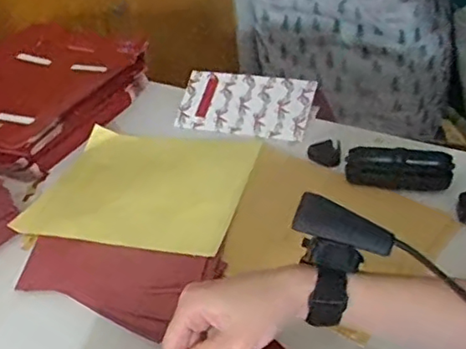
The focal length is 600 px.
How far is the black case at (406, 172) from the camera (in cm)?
65.4
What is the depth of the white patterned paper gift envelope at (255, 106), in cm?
76.4
